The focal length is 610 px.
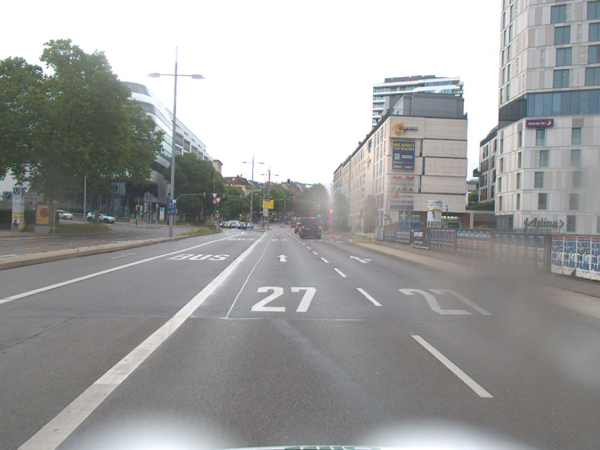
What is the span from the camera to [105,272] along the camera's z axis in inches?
683

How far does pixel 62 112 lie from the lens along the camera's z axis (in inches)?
2109

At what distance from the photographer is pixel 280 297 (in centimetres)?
1242

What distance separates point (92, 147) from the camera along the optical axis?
178 feet

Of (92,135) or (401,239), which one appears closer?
(401,239)

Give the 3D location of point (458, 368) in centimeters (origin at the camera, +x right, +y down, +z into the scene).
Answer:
(171, 148, 657)

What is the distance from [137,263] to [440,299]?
11.9 meters

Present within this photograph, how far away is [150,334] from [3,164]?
50.3 meters

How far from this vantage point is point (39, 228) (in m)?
56.1

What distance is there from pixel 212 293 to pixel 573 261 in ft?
26.5

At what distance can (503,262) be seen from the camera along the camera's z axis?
17.7 m

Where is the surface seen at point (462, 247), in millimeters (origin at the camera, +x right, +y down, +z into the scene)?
(5858, 774, 21780)

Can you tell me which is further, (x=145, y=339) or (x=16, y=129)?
(x=16, y=129)

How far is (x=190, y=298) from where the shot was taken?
1200 centimetres

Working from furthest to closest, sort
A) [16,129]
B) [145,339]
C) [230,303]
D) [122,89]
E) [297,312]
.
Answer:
[122,89], [16,129], [230,303], [297,312], [145,339]

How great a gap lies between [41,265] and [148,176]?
58421mm

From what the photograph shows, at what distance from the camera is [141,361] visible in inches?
258

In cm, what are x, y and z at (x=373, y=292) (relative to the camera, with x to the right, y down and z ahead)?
(164, 144, 1349)

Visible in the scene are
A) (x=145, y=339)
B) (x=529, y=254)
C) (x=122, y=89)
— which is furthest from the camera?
(x=122, y=89)

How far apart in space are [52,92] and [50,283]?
45.5 meters

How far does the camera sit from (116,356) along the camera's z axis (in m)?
6.74

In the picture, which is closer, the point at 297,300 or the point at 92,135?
the point at 297,300

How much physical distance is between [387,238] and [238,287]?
24173 millimetres
